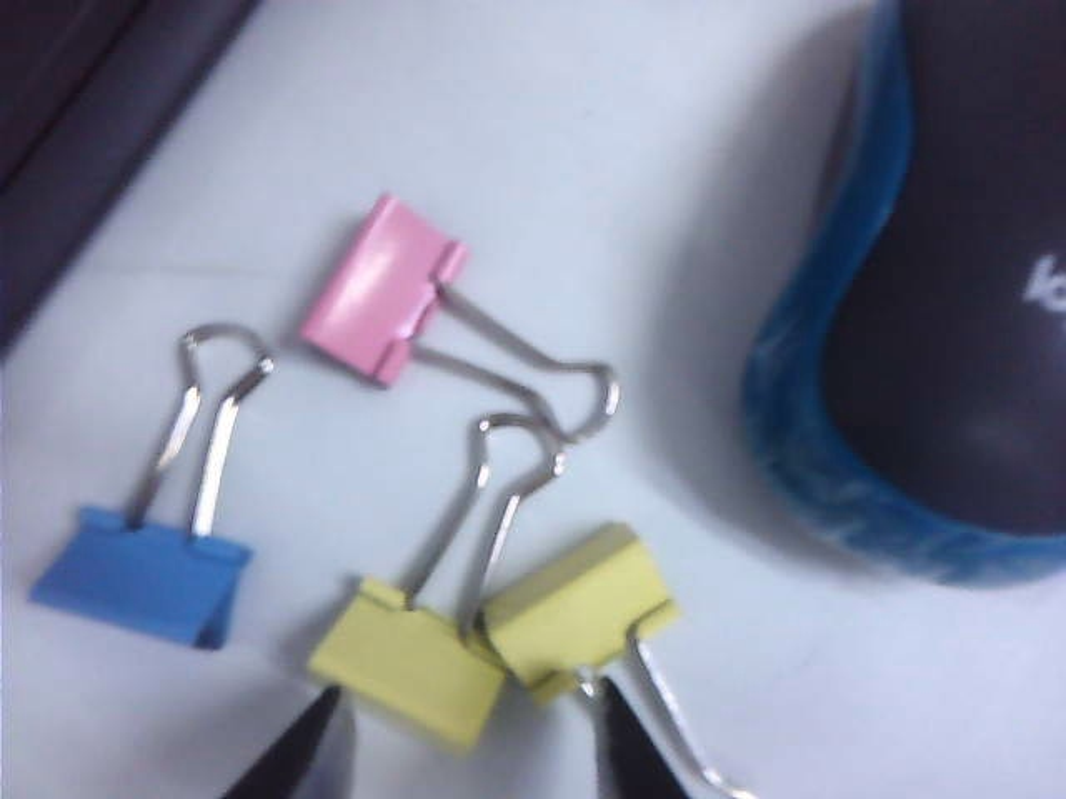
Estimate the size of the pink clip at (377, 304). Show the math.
Physical size ≈ 2.5 cm
Opposite edges: (343, 361), (427, 223)
Size in pixels = √((427 - 343)² + (361 - 223)²) = 162 px
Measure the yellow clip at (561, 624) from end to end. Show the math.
Physical size ≈ 2.6 cm
Opposite edges: (505, 660), (656, 565)
Size in pixels = √((656 - 505)² + (660 - 565)²) = 178 px
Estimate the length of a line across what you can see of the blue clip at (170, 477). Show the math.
Physical size ≈ 4.7 cm
Opposite edges: (125, 627), (216, 326)
Size in pixels = √((216 - 125)² + (627 - 326)²) = 314 px
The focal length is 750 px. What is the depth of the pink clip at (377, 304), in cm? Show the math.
Depth = focal length · physical size / size in pixels = 750 · 2.5 / 162 = 11.6 cm
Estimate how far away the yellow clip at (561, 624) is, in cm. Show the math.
Depth = focal length · physical size / size in pixels = 750 · 2.6 / 178 = 11.0 cm
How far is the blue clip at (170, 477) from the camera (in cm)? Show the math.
Depth = focal length · physical size / size in pixels = 750 · 4.7 / 314 = 11.2 cm
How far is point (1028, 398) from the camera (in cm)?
8.7
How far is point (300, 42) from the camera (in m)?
0.130
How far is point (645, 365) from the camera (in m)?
0.122
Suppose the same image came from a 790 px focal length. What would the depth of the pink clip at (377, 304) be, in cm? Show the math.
Depth = focal length · physical size / size in pixels = 790 · 2.5 / 162 = 12.2 cm
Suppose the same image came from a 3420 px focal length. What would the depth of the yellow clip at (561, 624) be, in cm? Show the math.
Depth = focal length · physical size / size in pixels = 3420 · 2.6 / 178 = 50.0 cm
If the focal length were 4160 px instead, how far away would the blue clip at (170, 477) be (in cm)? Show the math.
Depth = focal length · physical size / size in pixels = 4160 · 4.7 / 314 = 62.3 cm
